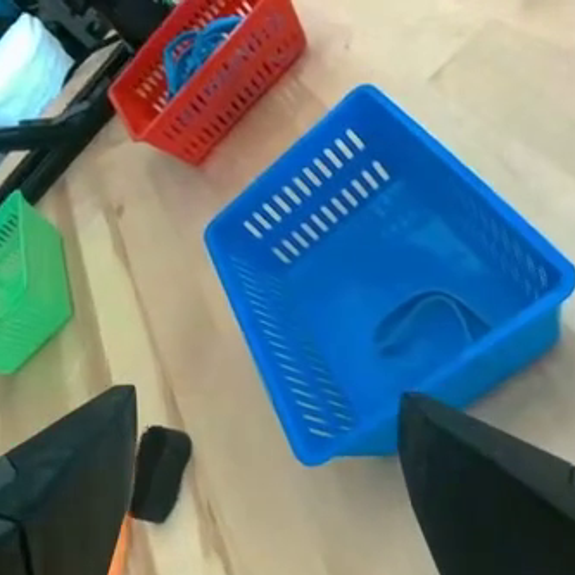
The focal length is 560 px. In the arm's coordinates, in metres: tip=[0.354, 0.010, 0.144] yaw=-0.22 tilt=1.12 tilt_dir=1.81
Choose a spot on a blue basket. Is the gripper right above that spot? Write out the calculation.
Blue basket: pixel (391, 296)
Where the gripper would land: (531, 532)
Error right in the image: about -0.031 m
Error up in the image: about 0.115 m
Image right, in the arm's axes = (cos(yaw), sin(yaw)) = (cos(-0.22), sin(-0.22)) = (0.976, -0.218)
Image up, in the arm's axes = (-sin(yaw), cos(yaw)) = (0.218, 0.976)
Move = error right * image right + error up * image up = -0.031 * (0.976, -0.218) + 0.115 * (0.218, 0.976) = (-0.005, 0.119) m
New position = tip + move = (0.354, 0.010) + (-0.005, 0.119) = (0.349, 0.129) m
Distance to move = sqrt((-0.005)^2 + 0.119^2) = 0.119 m
Lined up (within 0.02 m)? 0.119 >= 0.02, so no
